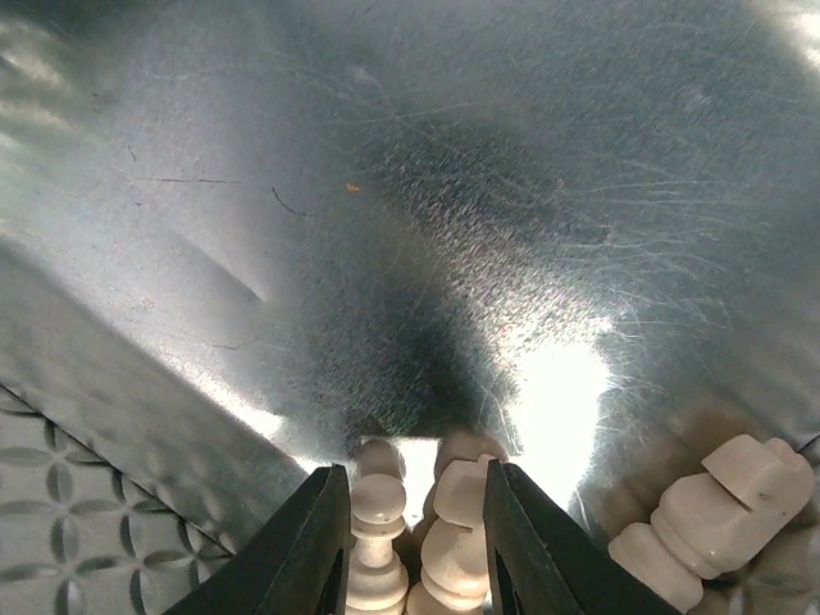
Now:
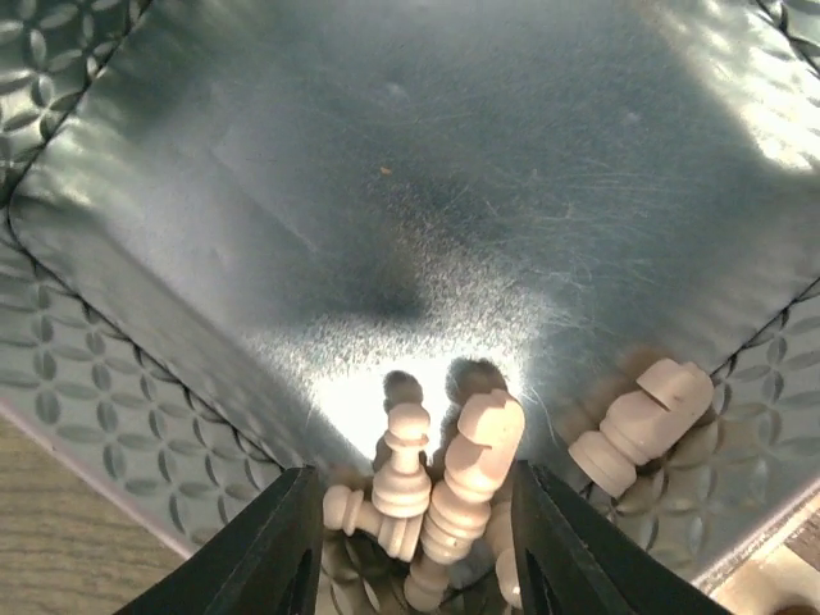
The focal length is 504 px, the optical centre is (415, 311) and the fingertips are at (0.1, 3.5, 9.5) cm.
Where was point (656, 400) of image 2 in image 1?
[733, 496]
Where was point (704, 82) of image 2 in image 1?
[807, 44]
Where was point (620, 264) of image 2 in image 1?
[680, 305]
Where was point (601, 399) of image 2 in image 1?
[653, 478]
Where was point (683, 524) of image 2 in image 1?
out of view
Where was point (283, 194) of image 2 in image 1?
[217, 223]
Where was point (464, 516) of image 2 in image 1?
out of view
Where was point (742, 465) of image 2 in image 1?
out of view
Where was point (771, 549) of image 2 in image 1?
out of view
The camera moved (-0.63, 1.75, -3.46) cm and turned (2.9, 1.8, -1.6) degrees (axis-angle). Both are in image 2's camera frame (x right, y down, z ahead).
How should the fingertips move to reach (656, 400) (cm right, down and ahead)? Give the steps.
Same point in image 1: (733, 496)
Lens distortion: small
Without the rotation = (733, 496) rotated by (-2.9, -1.8, 1.6) degrees = (712, 530)
Parallax in y = 530 − 400 = 130 px
Pixels from centre = 530 − 311 = 219 px
Depth = (focal length × move down − pixels from centre × move ahead) ÷ parallax = (504 × 1.75 − 219 × (-3.46)) ÷ 130 = (882 − (-757.74)) ÷ 130 = 1639.74 ÷ 130 = 12.6 cm
Right of the camera = (x − centre x) × depth ÷ focal length = (656 − 415) × 12.6 ÷ 504 = 6.0 cm
Down from the camera = (y − centre y) × depth ÷ focal length = (400 − 311) × 12.6 ÷ 504 = 2.2 cm
Offset = (right, down, depth) − fingertips = (6.0, 2.2, 12.6) − (0.1, 3.5, 9.5) = (5.9, -1.3, 3.1) cm
Between the fingers? no
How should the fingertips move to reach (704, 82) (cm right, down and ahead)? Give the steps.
Same point in image 1: (807, 44)
Lens distortion: small
Without the rotation = (807, 44) rotated by (-2.9, -1.8, 1.6) degrees = (780, 92)
Parallax in x = 780 − 704 = 76 px
Pixels from centre = 780 − 415 = 365 px
Depth = (focal length × move right − pixels from centre × move ahead) ÷ parallax = (504 × (-0.63) − 365 × (-3.46)) ÷ 76 = (-317.52 − (-1262.9)) ÷ 76 = 945.38 ÷ 76 = 12.4 cm
Right of the camera = (x − centre x) × depth ÷ focal length = (704 − 415) × 12.4 ÷ 504 = 7.1 cm
Down from the camera = (y − centre y) × depth ÷ focal length = (82 − 311) × 12.4 ÷ 504 = -5.6 cm
Offset = (right, down, depth) − fingertips = (7.1, -5.6, 12.4) − (0.1, 3.5, 9.5) = (7.0, -9.1, 2.9) cm
Between the fingers? no
